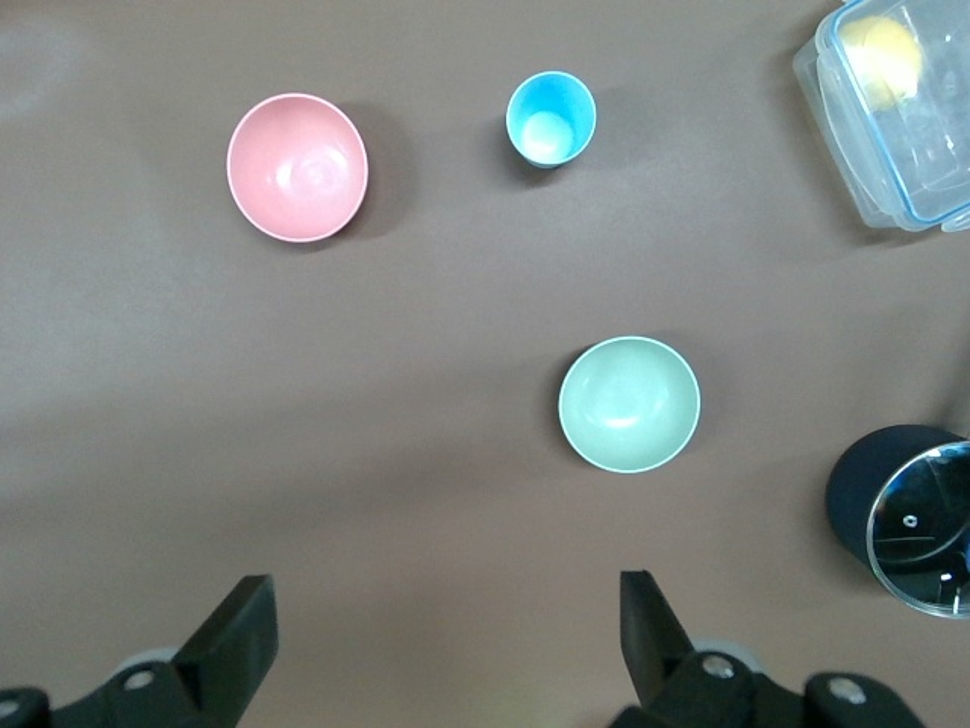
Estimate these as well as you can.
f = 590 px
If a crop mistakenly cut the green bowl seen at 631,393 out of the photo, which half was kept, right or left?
left

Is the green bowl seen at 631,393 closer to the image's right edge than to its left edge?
yes

